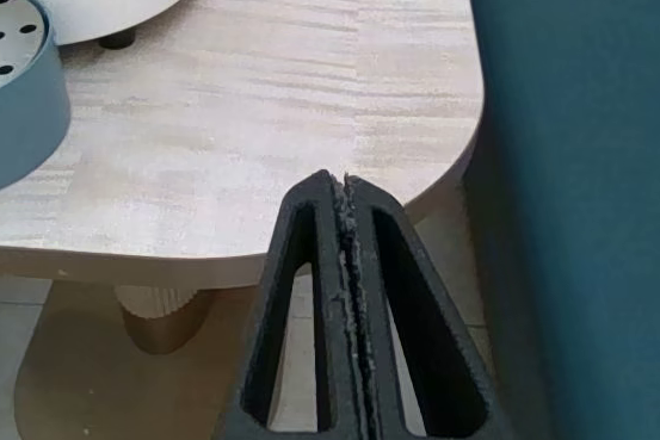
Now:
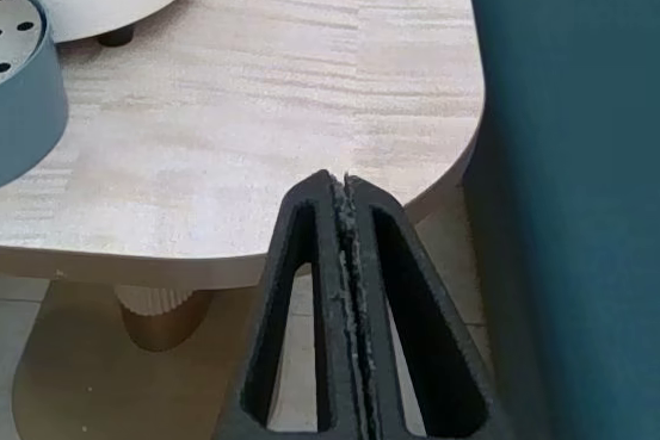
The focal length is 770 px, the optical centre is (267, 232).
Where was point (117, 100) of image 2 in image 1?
[119, 102]
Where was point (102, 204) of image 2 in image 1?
[104, 205]
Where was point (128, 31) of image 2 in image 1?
[129, 34]
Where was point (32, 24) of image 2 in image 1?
[35, 27]
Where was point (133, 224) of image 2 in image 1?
[135, 225]
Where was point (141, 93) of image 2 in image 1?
[143, 95]
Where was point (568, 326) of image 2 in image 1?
[569, 327]
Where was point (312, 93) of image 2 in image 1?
[312, 95]
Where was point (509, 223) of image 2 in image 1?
[509, 225]
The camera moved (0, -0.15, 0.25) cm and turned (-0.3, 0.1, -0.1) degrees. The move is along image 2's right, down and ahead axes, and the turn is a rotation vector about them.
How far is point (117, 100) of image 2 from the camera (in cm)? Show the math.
In image 1: (119, 102)
Lens distortion: small
With the camera's turn undone = (119, 102) rotated by (0.3, -0.1, 0.1) degrees = (118, 98)
Disparity in y = 98 - 100 = -2 px, too small to triangulate
Depth by eye ~ 39.9 cm
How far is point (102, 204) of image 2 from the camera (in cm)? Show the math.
In image 1: (104, 205)
Lens distortion: small
With the camera's turn undone = (104, 205) rotated by (0.3, -0.1, 0.1) degrees = (103, 201)
Disparity in y = 201 - 204 = -3 px, too small to triangulate
Depth by eye ~ 34.5 cm
